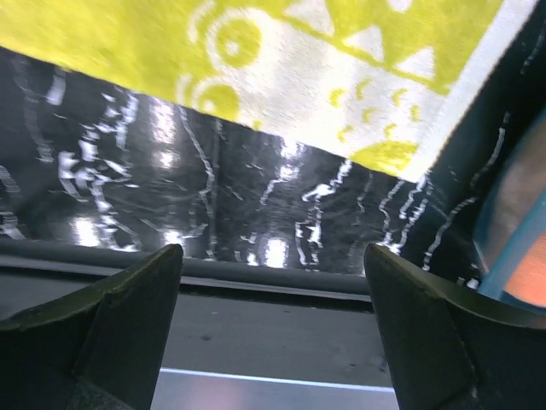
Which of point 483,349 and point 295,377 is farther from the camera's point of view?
point 295,377

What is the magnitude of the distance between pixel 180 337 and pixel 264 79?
25.9cm

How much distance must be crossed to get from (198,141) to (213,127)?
0.015m

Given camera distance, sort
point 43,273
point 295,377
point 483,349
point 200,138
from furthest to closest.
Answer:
point 295,377 → point 43,273 → point 200,138 → point 483,349

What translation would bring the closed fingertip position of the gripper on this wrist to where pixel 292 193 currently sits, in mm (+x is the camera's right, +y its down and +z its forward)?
(13, -30, 89)

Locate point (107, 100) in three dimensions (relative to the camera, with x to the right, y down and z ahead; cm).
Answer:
(-10.4, -6.7, 20.4)

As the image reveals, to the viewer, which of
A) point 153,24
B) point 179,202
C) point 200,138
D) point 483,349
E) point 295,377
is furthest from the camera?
point 295,377

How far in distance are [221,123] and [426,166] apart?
137 mm

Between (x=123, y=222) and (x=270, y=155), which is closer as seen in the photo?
(x=270, y=155)

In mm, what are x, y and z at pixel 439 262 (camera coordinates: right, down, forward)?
(134, 44, 272)

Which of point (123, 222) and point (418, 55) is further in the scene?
point (123, 222)

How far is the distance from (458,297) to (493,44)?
0.527 ft

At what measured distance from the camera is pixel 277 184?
0.235m

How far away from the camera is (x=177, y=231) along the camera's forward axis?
26.1 centimetres

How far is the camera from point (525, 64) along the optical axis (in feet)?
0.615

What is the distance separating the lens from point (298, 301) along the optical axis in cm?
30.4

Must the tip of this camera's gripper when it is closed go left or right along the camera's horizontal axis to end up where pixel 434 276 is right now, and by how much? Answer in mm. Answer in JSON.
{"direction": "right", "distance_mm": 52}

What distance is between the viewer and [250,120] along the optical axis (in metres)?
0.208

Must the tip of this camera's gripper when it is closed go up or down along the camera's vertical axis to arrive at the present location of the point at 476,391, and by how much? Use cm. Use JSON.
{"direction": "down", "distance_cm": 1.9}

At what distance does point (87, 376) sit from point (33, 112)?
200 mm

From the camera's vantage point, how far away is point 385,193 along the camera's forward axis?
0.777ft

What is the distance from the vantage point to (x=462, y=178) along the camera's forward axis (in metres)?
0.229

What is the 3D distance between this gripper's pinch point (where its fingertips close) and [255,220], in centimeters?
10.5

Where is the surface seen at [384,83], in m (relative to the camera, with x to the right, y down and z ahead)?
(0.062, -0.072, 0.191)

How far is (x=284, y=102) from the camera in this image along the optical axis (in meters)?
0.201

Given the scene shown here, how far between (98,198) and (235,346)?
0.193 meters

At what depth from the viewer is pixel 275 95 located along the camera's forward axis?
0.654 ft
